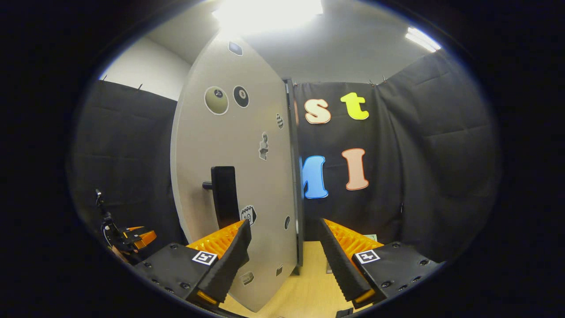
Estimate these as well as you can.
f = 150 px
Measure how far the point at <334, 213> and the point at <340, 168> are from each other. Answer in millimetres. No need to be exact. ~350 millimeters
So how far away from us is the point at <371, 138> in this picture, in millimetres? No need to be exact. ~790 millimeters
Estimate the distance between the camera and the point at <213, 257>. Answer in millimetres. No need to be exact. ~60 millimeters
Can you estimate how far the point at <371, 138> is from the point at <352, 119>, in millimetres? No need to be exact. ~194 millimeters
